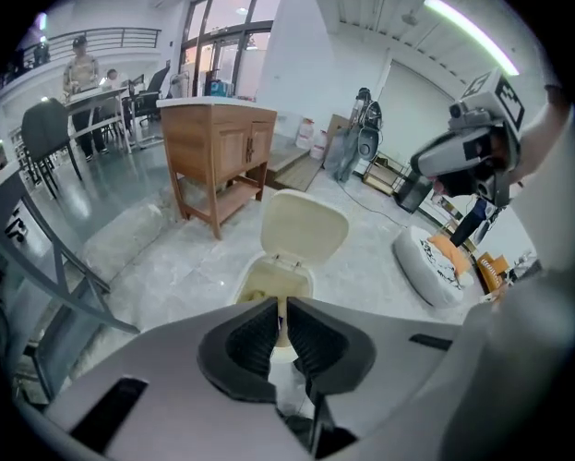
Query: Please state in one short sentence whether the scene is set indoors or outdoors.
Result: The scene is set indoors, in a large room with white walls.
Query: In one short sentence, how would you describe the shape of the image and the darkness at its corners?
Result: The image has a wide-angle, fisheye appearance with dark, rounded corners.
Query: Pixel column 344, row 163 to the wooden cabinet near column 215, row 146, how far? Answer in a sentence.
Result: From pixel column 344, row 163 to the wooden cabinet near column 215, row 146 it is 2.08 m.
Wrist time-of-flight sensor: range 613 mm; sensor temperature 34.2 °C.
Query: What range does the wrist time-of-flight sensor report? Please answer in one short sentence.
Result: The wrist time-of-flight sensor reports a range of 613 mm.
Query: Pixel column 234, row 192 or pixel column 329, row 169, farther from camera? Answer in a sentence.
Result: From the camera's viewpoint, the farther of pixel column 234, row 192 and pixel column 329, row 169 is pixel column 329, row 169.
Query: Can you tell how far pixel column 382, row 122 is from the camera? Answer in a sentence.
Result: In this image, the depth of pixel column 382, row 122 is roughly 1.43 m.
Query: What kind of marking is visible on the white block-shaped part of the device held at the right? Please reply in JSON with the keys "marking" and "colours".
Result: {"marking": "square fiducial-style pattern", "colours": ["black", "white"]}
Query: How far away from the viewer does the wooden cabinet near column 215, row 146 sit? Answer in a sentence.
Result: The camera's distance to the wooden cabinet near column 215, row 146 comes out to 0.49 m.
